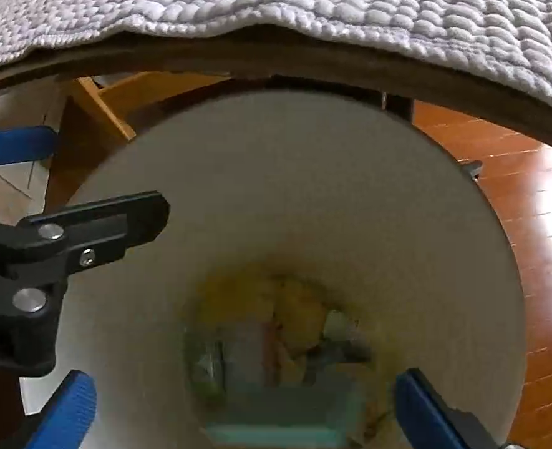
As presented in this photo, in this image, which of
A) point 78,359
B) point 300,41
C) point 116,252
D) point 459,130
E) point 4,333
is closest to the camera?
point 4,333

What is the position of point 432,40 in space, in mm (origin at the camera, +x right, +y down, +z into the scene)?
(44, -52, 92)

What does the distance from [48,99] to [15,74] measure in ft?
5.058

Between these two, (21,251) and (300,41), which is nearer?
(21,251)

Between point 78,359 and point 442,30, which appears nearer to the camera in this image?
point 442,30

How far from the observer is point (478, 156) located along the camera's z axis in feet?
3.368

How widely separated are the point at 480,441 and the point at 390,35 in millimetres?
106

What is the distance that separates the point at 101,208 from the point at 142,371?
0.184 m

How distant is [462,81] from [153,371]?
0.248 metres

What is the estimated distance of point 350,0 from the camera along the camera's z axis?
10.0 cm

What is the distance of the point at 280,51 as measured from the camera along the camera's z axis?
0.372ft

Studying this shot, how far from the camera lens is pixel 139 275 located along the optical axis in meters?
0.237

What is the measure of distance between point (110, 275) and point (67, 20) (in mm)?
153

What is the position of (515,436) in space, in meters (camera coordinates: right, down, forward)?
(0.590, 0.477, 0.685)

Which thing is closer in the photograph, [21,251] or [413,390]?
[21,251]

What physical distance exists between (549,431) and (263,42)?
103.1 centimetres

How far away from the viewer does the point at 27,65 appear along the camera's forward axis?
157 mm

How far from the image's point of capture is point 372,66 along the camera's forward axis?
10.3cm

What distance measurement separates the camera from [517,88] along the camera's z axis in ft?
0.278

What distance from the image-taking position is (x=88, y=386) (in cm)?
9.7

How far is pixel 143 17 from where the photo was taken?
0.412 feet

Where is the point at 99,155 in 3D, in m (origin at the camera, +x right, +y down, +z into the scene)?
(-0.655, -0.276, 1.329)

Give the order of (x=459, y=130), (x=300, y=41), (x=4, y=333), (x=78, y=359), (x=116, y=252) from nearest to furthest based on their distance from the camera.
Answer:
(x=4, y=333) < (x=116, y=252) < (x=300, y=41) < (x=78, y=359) < (x=459, y=130)
